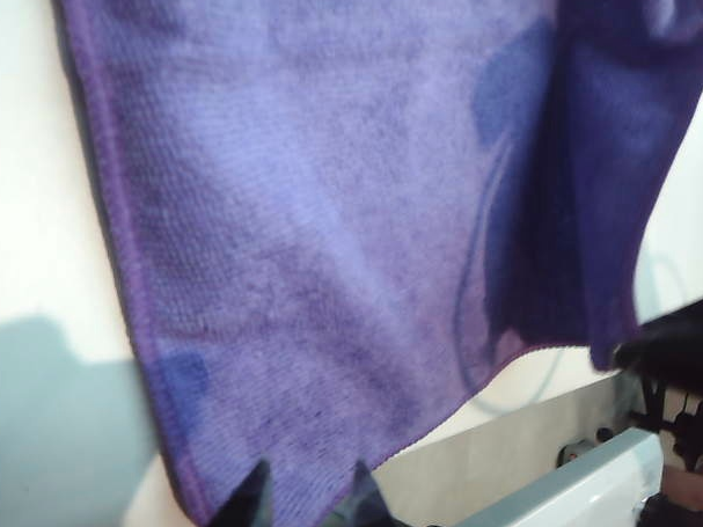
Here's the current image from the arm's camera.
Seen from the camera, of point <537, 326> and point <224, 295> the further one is point <537, 326>.
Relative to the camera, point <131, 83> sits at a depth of twelve centimetres.
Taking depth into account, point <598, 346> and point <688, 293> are thirty-five centimetres apart.
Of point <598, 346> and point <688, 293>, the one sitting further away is point <688, 293>.
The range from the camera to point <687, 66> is twenty-two centimetres.
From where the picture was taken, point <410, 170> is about nineteen centimetres away.
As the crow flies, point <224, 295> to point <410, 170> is nine centimetres.
